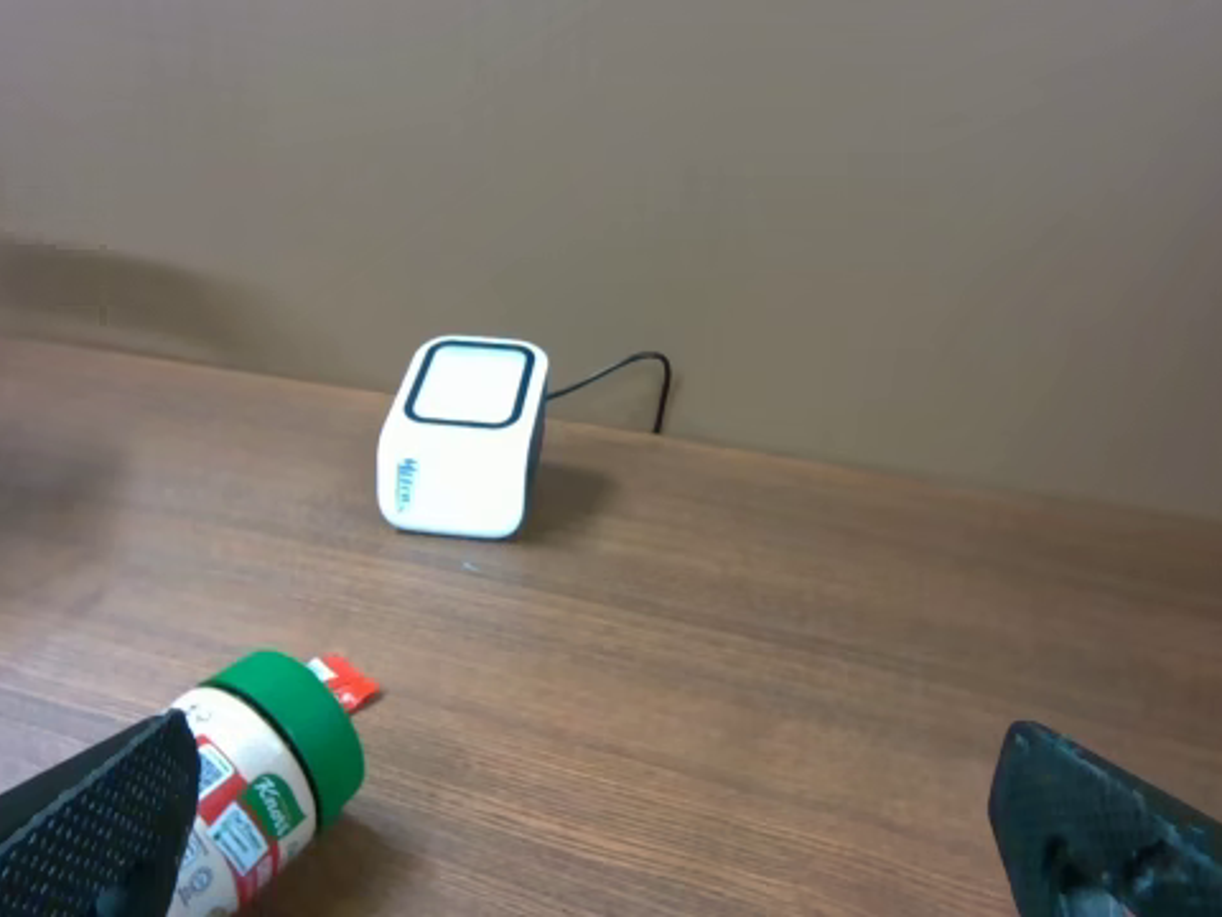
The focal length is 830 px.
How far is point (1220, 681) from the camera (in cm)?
40.6
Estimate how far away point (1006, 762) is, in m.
0.092
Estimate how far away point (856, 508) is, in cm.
55.4
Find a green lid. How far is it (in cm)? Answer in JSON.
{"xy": [266, 676], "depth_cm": 26.4}
